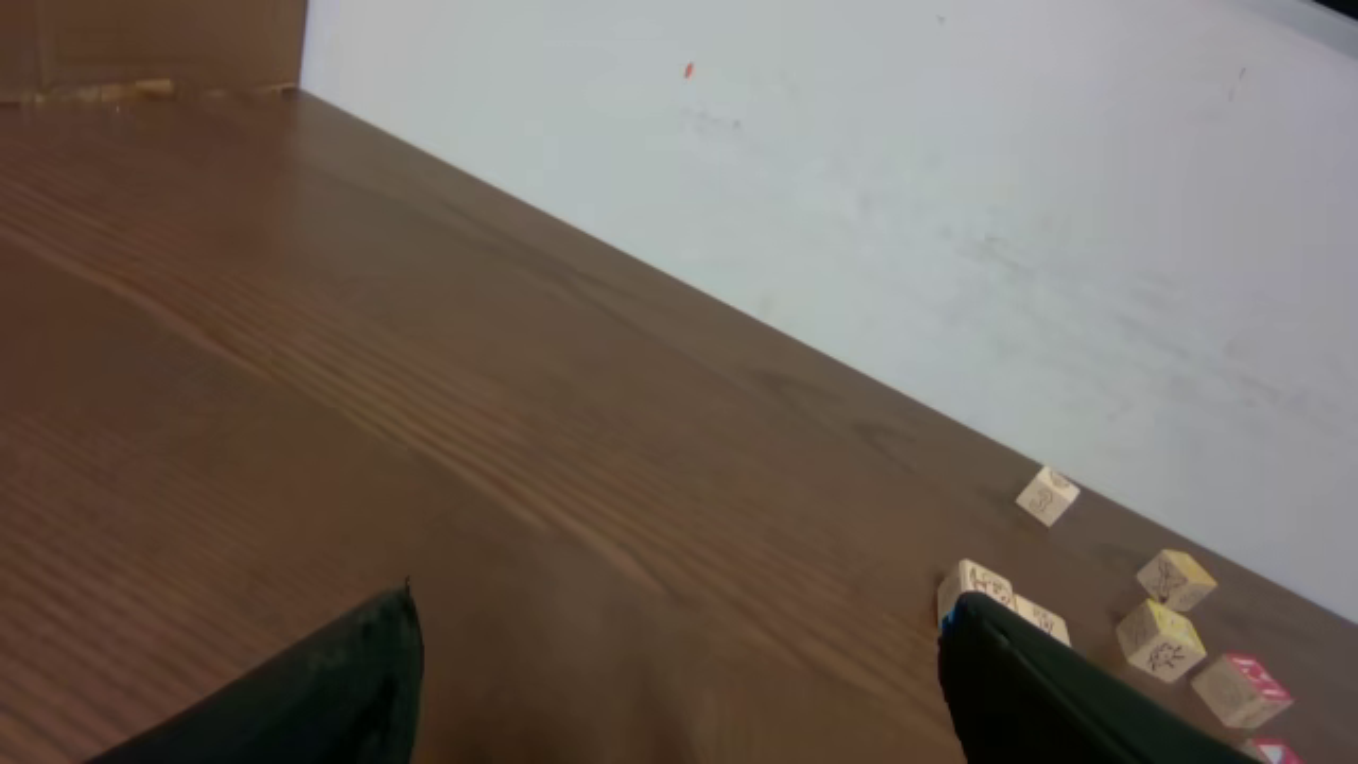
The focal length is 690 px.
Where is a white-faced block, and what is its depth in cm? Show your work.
Location: (1157, 635)
Edge pixels: (1131, 663), (1188, 618)
Size in the image = √((1188 − 1131)² + (663 − 618)²) = 73 px
Physical size ≈ 4.5 cm
Depth = focal length × physical size / size in the image = 690 × 4.5 / 73 = 42.5 cm
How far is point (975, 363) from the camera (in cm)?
58.6
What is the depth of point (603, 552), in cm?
33.4
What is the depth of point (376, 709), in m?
0.082
